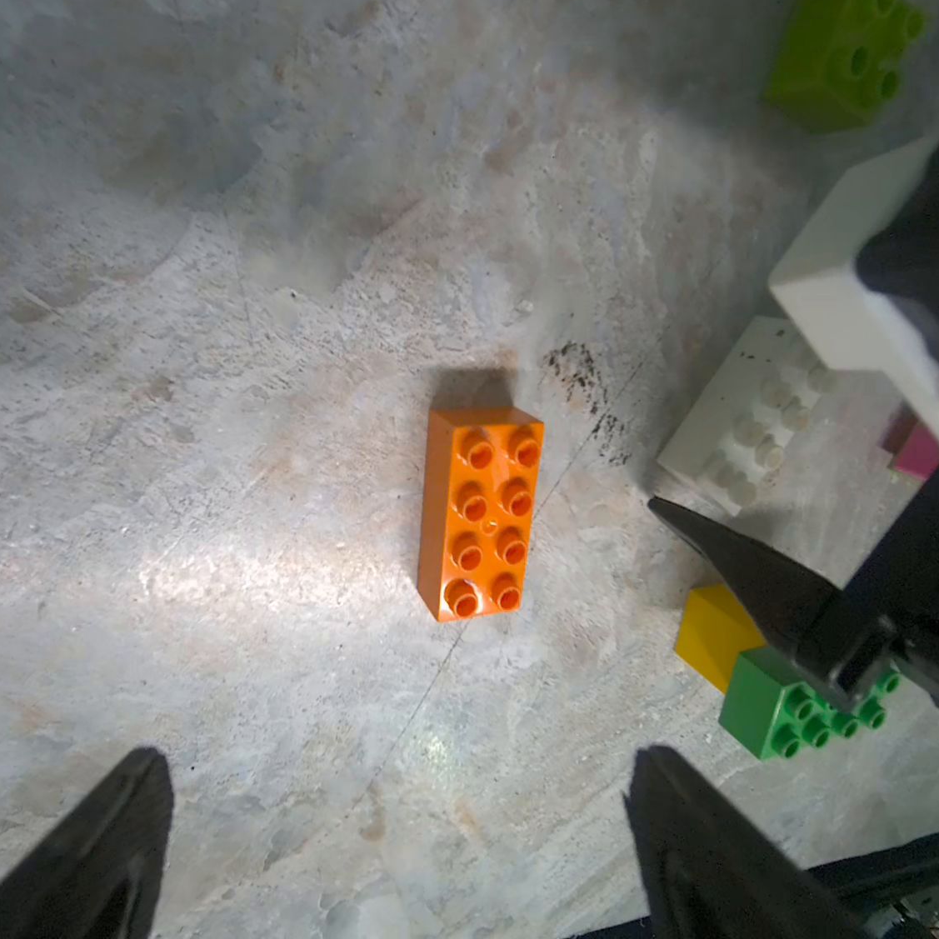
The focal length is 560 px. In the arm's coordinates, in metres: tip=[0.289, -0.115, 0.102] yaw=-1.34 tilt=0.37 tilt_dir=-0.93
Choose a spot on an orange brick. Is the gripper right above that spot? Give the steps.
Orange brick: pixel (485, 444)
Going straight down, the gripper lands at: (302, 524)
Error right in the image ~ 0.052 m
Error up in the image ~ 0.027 m
Image right, in the arm's axes = (cos(yaw), sin(yaw)) = (cos(-1.34), sin(-1.34)) = (0.229, -0.973)
Image up, in the arm's axes = (-sin(yaw), cos(yaw)) = (0.973, 0.229)
Move = error right * image right + error up * image up = 0.052 * (0.229, -0.973) + 0.027 * (0.973, 0.229) = (0.038, -0.044) m
Goal = tip + move = (0.289, -0.115) + (0.038, -0.044) = (0.327, -0.159) m
Length of the move = sqrt(0.038**2 + (-0.044)**2) = 0.058 m
Lined up (within 0.02 m)? 0.058 >= 0.02, so no
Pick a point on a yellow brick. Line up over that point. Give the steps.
Yellow brick: pixel (718, 631)
Going straight down, the gripper lands at: (302, 524)
Error right in the image ~ 0.170 m
Error up in the image ~ -0.067 m
Image right, in the arm's axes = (cos(yaw), sin(yaw)) = (cos(-1.34), sin(-1.34)) = (0.229, -0.973)
Image up, in the arm's axes = (-sin(yaw), cos(yaw)) = (0.973, 0.229)
Move = error right * image right + error up * image up = 0.170 * (0.229, -0.973) + (-0.067) * (0.973, 0.229) = (-0.026, -0.181) m
Goal = tip + move = (0.289, -0.115) + (-0.026, -0.181) = (0.263, -0.296) m
Length of the move = sqrt((-0.026)**2 + (-0.181)**2) = 0.183 m
Lined up to begin with (within 0.02 m)? 0.183 >= 0.02, so no
